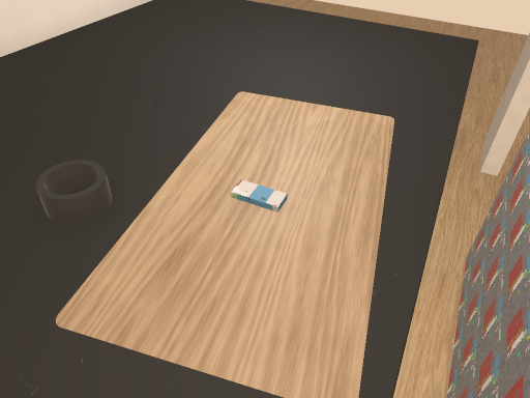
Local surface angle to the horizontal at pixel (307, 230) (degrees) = 0
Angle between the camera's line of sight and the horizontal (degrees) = 39
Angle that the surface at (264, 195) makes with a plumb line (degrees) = 90
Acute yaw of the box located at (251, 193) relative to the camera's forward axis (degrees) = 67
